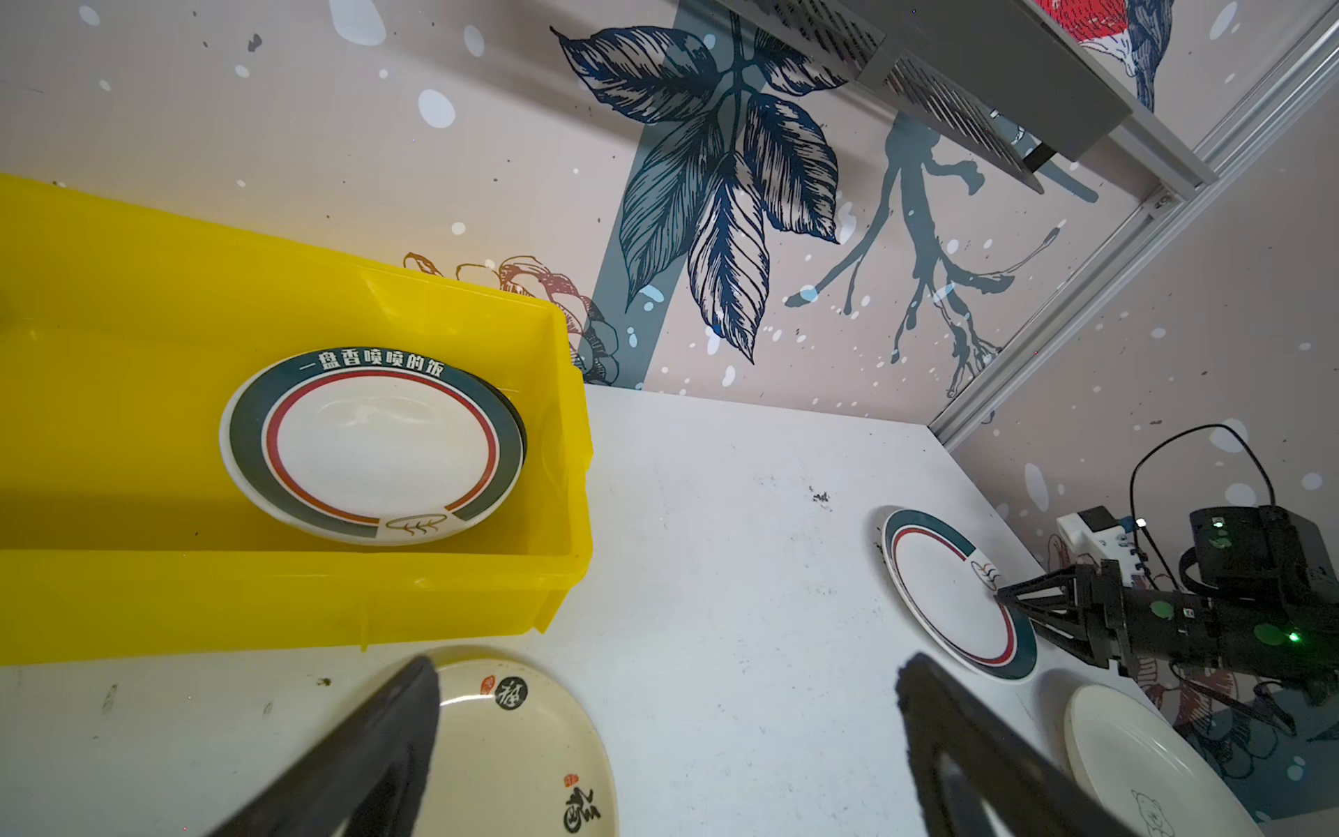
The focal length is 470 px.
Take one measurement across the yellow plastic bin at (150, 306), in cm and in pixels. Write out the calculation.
Actual size ≈ 24.8 cm
Opposite edges: (296, 244), (296, 646)
Size in pixels = 646 − 244 = 402 px
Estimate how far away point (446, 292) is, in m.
0.370
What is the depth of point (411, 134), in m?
0.343
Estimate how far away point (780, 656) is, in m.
0.377
